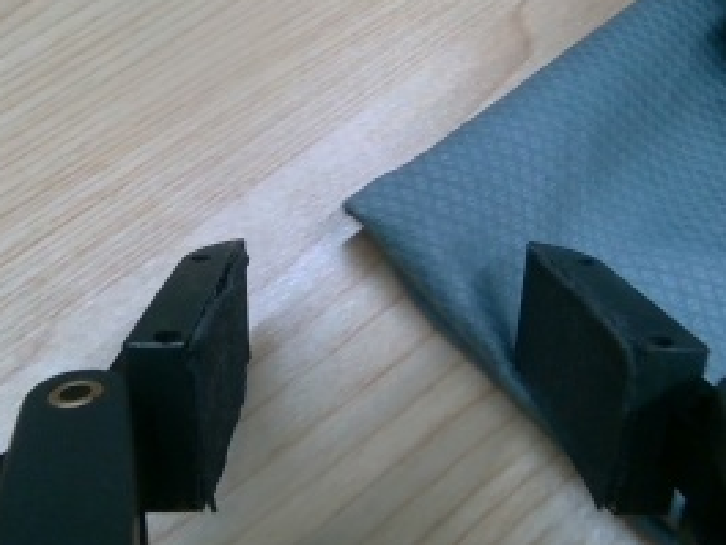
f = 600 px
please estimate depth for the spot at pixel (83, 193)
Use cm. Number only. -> 12.3
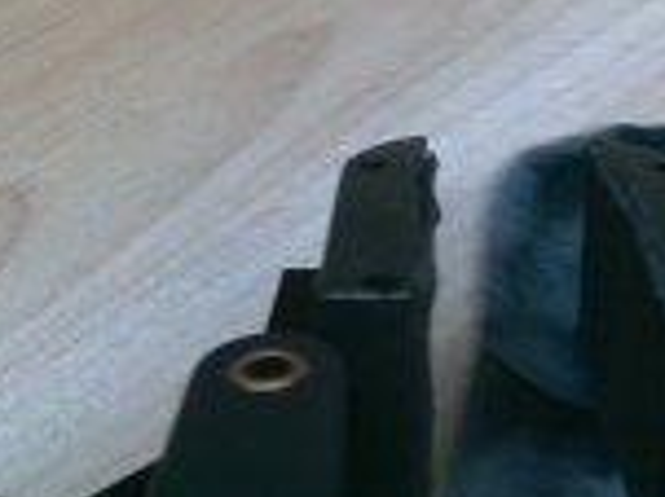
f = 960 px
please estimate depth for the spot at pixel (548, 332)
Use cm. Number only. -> 11.3
